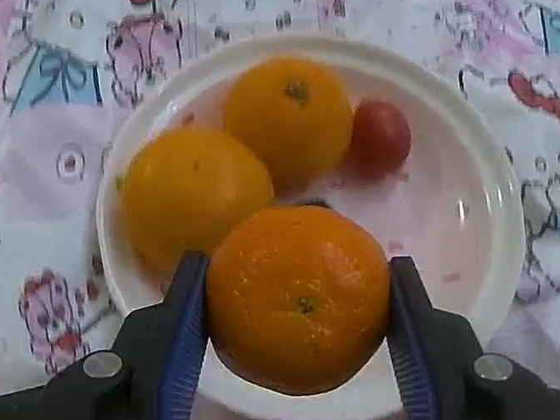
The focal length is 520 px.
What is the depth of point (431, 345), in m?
0.085
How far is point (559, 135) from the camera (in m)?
0.272
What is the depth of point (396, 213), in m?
0.258
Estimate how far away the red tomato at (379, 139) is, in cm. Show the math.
Real span ≈ 4.3 cm
Edge pixels: (370, 182), (389, 101)
Span in the image = √((389 − 370)² + (182 − 101)²) = 83 px
Distance = focal length × real span ÷ span in the image = 520 × 4.3 ÷ 83 = 26.9 cm
